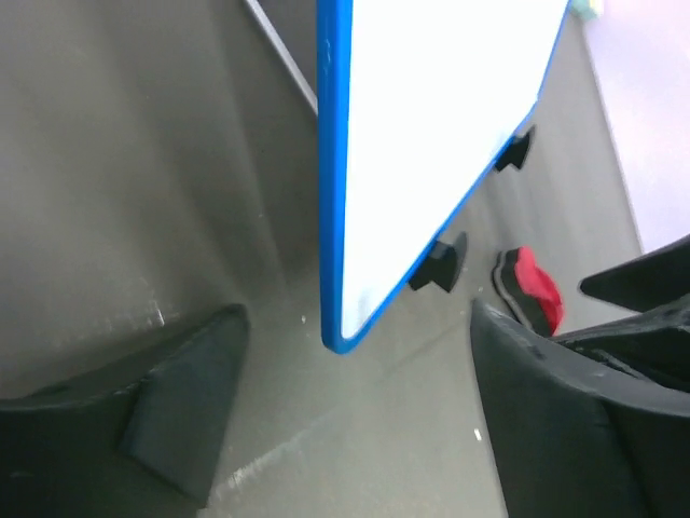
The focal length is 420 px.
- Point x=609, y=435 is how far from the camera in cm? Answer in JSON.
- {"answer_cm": 6.5}
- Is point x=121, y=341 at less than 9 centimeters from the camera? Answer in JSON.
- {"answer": false}
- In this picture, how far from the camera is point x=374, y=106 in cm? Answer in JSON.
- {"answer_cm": 11.6}
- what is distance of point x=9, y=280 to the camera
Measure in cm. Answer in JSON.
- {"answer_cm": 11.0}
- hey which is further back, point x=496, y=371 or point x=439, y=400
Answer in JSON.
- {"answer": "point x=439, y=400"}
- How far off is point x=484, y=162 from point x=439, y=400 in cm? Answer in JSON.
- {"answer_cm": 14.0}
